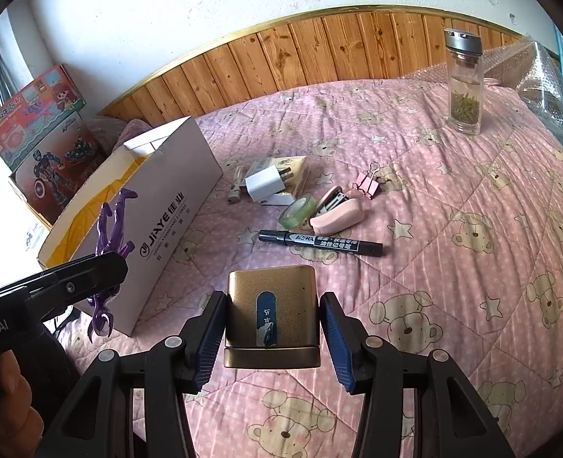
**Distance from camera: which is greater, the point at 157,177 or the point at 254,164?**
the point at 254,164

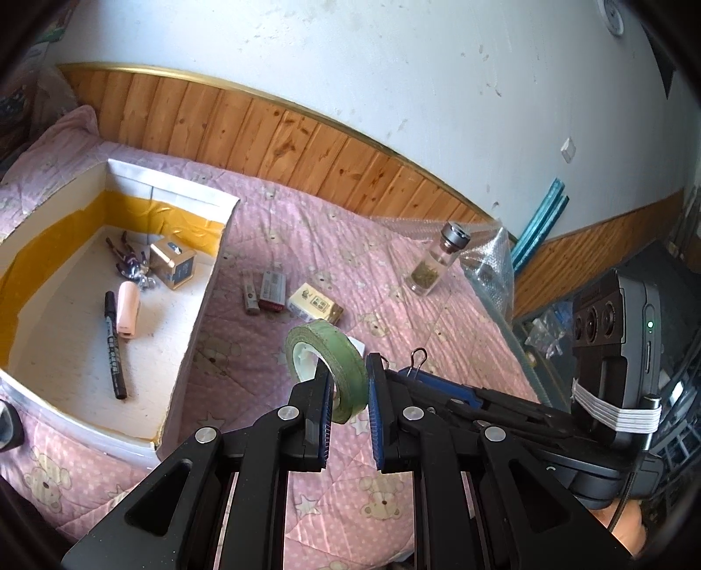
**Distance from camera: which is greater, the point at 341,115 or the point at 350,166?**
the point at 350,166

